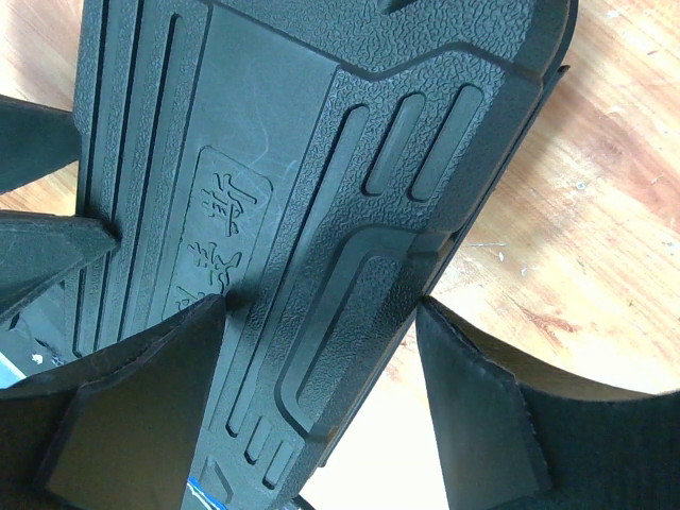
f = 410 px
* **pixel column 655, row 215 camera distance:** 14.9 centimetres
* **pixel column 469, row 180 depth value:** 10.8 centimetres
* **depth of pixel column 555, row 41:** 9.4 centimetres
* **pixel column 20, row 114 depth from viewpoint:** 19.4 centimetres
